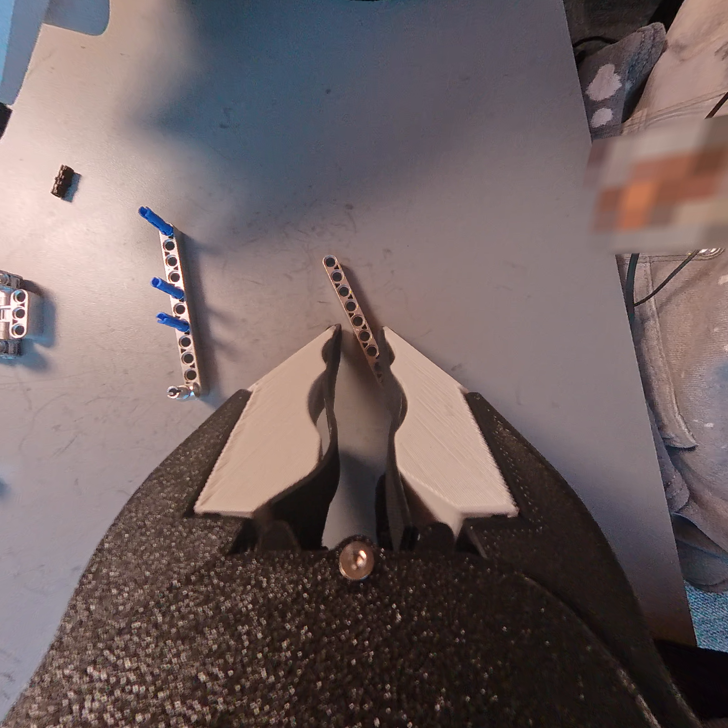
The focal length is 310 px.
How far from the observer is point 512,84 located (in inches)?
6.59

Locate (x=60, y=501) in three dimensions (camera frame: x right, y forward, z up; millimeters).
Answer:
(-144, 146, -66)

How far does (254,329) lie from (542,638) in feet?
0.485

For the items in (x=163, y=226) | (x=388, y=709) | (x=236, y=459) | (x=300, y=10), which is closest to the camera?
(x=388, y=709)

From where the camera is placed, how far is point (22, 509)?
5.71 inches

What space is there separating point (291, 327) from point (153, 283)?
2.50 inches

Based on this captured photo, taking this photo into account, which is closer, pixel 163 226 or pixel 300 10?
pixel 163 226

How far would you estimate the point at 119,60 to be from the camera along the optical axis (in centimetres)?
16.4

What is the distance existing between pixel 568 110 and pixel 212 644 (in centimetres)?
25.0

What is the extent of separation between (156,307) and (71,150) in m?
0.096

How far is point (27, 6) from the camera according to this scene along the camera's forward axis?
9.4cm

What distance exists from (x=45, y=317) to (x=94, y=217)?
0.185ft

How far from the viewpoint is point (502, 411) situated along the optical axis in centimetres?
15.4

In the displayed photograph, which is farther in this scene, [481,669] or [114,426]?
[114,426]

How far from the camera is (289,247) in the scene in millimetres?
158

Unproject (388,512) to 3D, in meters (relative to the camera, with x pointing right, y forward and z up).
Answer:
(0.012, 0.144, -0.070)

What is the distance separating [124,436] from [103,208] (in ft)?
0.382

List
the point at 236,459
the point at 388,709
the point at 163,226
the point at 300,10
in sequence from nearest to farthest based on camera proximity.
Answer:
the point at 388,709 → the point at 236,459 → the point at 163,226 → the point at 300,10

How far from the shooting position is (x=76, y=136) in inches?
6.32

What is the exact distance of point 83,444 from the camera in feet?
0.486

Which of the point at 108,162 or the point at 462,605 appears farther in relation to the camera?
the point at 108,162

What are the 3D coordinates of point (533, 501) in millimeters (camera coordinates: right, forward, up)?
(36, 66, -29)

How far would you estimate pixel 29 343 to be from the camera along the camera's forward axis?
0.496ft
